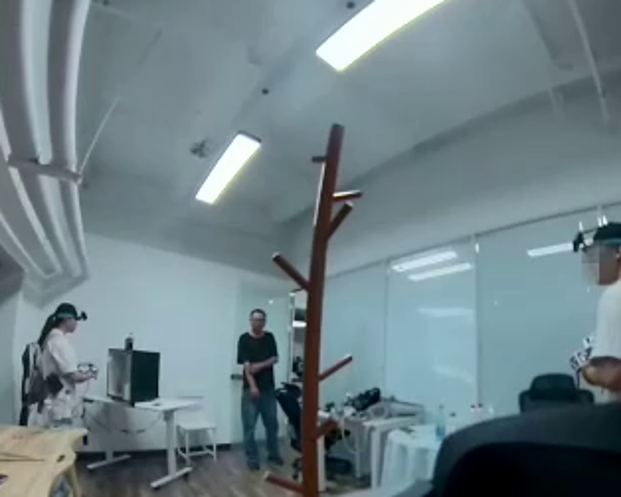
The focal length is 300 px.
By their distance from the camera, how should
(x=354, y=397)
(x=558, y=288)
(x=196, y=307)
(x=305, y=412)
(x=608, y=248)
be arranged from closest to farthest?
1. (x=305, y=412)
2. (x=608, y=248)
3. (x=558, y=288)
4. (x=354, y=397)
5. (x=196, y=307)

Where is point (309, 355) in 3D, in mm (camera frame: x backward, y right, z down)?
(-575, -10, 204)

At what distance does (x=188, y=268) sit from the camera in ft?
14.528

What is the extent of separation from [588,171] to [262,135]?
316.3cm

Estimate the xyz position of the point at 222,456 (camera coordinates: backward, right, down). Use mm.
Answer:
(-3556, -1380, 2599)

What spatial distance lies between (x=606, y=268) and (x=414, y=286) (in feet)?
7.149

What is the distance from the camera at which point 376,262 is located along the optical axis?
3561mm

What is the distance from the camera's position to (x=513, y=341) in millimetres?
1881

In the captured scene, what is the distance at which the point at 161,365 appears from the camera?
3.799 metres

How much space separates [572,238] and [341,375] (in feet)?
9.617

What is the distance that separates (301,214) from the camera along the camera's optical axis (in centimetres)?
529.7

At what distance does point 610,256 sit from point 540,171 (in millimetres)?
1759

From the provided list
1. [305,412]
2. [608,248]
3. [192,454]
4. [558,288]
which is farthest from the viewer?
[192,454]

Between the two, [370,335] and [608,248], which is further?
[370,335]

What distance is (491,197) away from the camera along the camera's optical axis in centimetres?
253.6

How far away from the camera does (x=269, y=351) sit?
343.4 cm

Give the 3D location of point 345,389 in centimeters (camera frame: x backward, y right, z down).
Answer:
(-332.5, 33.2, 164.3)

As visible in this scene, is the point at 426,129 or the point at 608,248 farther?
the point at 426,129

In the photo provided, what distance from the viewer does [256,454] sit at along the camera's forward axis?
3195 millimetres

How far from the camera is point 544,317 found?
174.2 cm

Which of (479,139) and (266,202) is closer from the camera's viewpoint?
(479,139)

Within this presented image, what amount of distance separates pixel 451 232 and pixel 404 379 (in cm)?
156.0

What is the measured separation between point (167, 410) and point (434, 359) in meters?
2.668
